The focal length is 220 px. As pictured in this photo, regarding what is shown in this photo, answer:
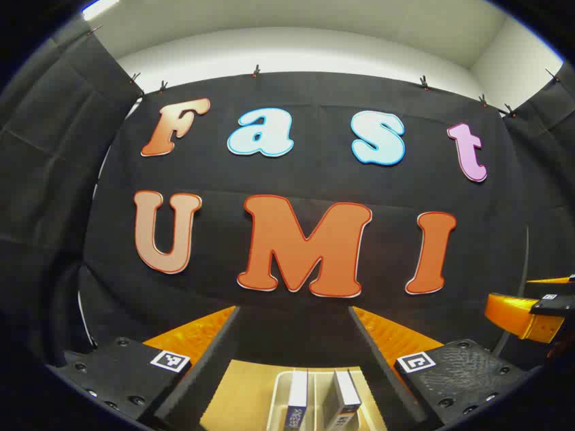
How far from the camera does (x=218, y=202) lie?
64.7 centimetres

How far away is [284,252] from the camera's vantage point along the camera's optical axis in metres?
0.608

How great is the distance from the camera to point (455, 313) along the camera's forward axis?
528 millimetres

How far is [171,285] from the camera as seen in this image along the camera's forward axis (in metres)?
0.651

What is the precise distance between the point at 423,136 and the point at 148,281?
117.3cm

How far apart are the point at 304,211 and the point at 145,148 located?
2.412 feet

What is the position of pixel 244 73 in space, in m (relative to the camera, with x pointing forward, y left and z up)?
(0.772, 0.201, 0.729)

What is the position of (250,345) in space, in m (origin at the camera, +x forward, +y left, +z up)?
(0.607, 0.130, -0.502)

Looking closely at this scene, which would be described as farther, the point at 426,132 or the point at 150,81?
the point at 150,81

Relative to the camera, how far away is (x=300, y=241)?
0.607 m

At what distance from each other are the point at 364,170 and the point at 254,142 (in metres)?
0.370

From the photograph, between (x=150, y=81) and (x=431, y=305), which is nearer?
(x=431, y=305)

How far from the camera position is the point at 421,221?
22.73 inches

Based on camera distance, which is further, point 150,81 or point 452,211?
point 150,81

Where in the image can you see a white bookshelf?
(282, 395)

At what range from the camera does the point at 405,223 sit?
597 millimetres

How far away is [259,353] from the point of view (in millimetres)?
604

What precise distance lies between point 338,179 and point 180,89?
859 millimetres
